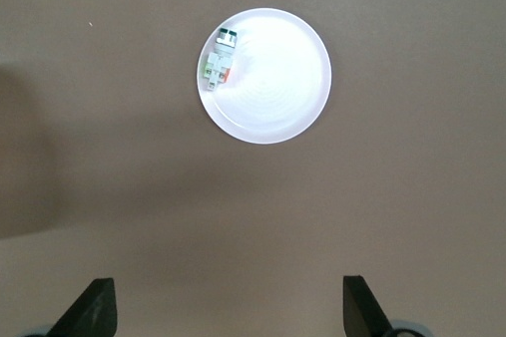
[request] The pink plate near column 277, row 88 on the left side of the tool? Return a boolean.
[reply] False
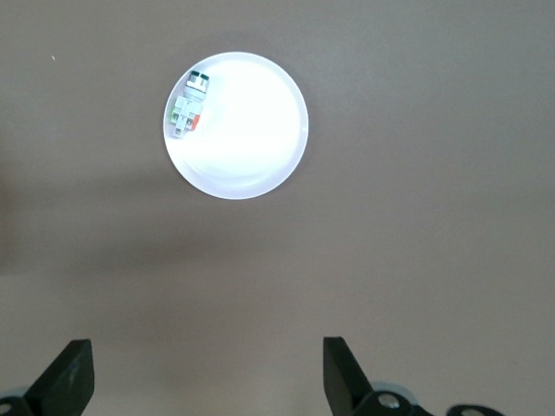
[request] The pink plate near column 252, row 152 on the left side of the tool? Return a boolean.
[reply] False
